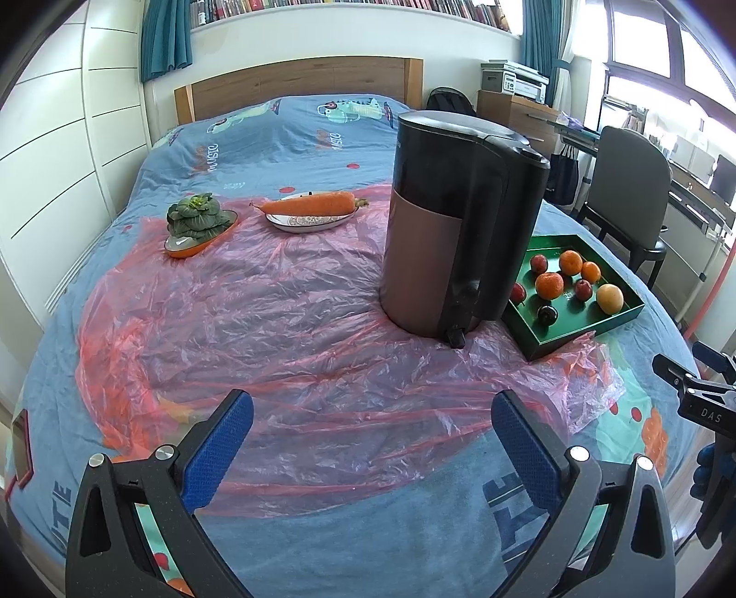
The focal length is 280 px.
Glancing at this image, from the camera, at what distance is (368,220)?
48.1 centimetres

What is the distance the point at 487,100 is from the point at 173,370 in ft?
7.005

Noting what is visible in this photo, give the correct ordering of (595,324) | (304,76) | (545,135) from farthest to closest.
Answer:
(545,135) → (304,76) → (595,324)

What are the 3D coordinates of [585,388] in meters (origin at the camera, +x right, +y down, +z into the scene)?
(0.250, 0.091, 0.248)

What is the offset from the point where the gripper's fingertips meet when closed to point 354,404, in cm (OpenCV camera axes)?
(-1.4, 5.4, 12.8)

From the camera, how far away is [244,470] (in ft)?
0.677

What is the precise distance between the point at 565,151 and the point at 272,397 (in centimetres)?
199.1

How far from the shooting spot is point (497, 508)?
0.185m

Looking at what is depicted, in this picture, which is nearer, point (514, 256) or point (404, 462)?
point (514, 256)

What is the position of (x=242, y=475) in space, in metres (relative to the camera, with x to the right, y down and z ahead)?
(-0.113, 0.147, 0.202)

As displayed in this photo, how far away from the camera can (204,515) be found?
169 millimetres

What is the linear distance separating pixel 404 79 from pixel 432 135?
1.734 m

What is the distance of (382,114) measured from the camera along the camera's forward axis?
3.681 feet

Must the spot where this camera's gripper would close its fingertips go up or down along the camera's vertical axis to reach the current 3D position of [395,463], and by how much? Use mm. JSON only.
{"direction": "down", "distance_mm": 97}

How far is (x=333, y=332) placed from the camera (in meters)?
0.323

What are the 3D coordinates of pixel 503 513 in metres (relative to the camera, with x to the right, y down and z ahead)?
(0.119, 0.179, 0.181)

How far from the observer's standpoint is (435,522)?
181 millimetres

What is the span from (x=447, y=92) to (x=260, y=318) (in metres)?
1.904

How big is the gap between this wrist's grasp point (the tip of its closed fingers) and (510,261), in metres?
0.136

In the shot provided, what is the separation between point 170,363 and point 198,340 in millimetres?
48

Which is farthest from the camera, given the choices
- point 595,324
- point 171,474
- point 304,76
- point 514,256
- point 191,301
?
point 304,76

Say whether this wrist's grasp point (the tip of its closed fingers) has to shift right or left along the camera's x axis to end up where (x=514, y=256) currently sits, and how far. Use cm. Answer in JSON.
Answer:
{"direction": "right", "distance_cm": 10.4}

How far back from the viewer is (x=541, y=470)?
0.213ft

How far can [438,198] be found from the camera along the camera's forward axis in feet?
0.728

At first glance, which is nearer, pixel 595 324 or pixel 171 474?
pixel 171 474

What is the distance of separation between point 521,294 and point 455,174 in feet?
0.712
